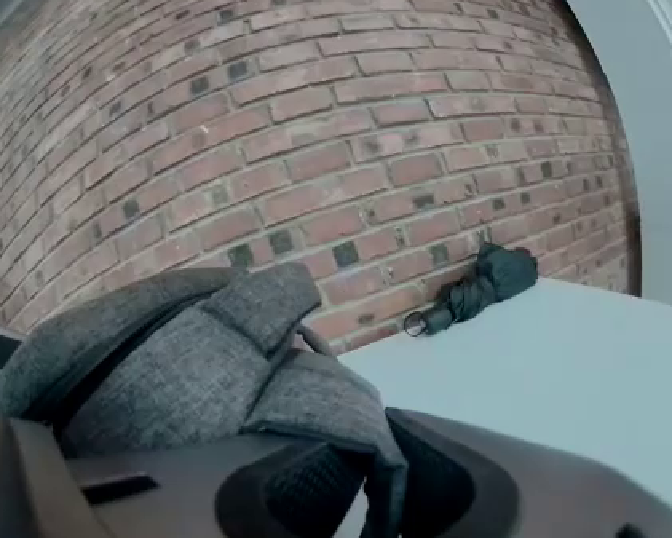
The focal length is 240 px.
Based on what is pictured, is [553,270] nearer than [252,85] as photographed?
No

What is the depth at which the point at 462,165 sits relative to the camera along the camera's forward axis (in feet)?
1.429

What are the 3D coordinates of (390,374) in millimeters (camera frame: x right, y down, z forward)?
(78, 156, 329)

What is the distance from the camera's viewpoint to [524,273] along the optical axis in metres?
0.377

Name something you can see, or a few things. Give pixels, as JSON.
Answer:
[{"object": "grey shoulder strap", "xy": [369, 498]}]

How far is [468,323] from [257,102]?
1.803ft

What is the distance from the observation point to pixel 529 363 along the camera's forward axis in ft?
0.738

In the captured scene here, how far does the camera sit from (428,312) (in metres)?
0.374

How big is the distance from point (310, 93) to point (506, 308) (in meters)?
0.534

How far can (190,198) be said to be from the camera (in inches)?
16.37

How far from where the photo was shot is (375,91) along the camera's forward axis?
414 mm

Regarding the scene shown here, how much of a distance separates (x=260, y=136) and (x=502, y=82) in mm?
558

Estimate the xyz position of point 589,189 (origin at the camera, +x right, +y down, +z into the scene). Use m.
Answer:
(0.716, -0.257, 0.459)

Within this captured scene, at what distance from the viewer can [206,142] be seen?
408 millimetres

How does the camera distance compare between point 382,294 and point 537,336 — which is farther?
point 382,294

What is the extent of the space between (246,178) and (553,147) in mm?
721

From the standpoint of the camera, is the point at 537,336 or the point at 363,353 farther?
the point at 363,353

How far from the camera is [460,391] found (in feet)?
0.786
